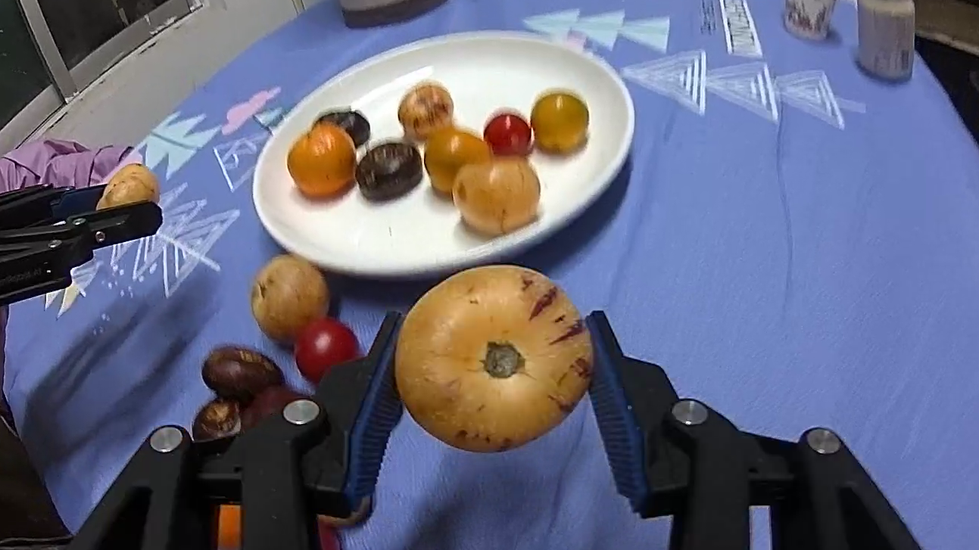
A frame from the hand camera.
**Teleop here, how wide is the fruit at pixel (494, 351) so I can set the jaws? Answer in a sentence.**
To fit around the fruit at pixel (494, 351), the fingers should spread 1.9 inches.

